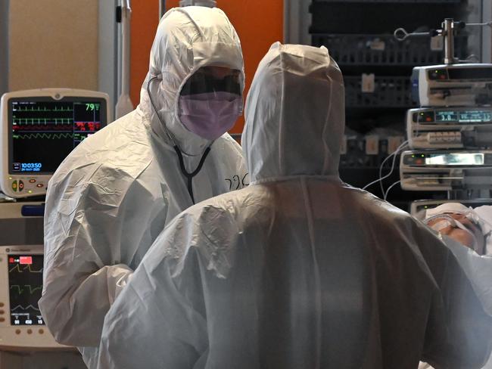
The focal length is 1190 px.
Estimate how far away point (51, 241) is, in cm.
250.8
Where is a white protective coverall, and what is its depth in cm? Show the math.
Pixel: (133, 182)
Endpoints: (54, 336), (221, 13)
Span in pixels = sqrt((221 - 54)**2 + (336 - 13)**2) = 364 px
Real span ~ 77.5 cm
Distance = focal length * real span / span in pixels = 1190 * 77.5 / 364 = 253.4 cm
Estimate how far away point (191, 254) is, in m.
2.051
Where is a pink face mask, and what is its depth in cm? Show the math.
Pixel: (210, 113)
Endpoints: (179, 116), (241, 110)
Span in pixels = sqrt((241 - 179)**2 + (116 - 110)**2) = 62 px
Real span ~ 13.5 cm
Distance = focal length * real span / span in pixels = 1190 * 13.5 / 62 = 259.1 cm
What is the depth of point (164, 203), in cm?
255.0
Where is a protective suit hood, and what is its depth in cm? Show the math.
Pixel: (180, 62)
Endpoints: (160, 136), (207, 7)
Span in pixels = sqrt((207 - 160)**2 + (136 - 7)**2) = 137 px
Real span ~ 30.1 cm
Distance = focal length * real span / span in pixels = 1190 * 30.1 / 137 = 261.5 cm
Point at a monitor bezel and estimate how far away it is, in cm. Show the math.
Pixel: (44, 99)
Endpoints: (8, 147), (101, 97)
Span in pixels = sqrt((101 - 8)**2 + (147 - 97)**2) = 106 px
Real span ~ 29.2 cm
Distance = focal length * real span / span in pixels = 1190 * 29.2 / 106 = 327.8 cm
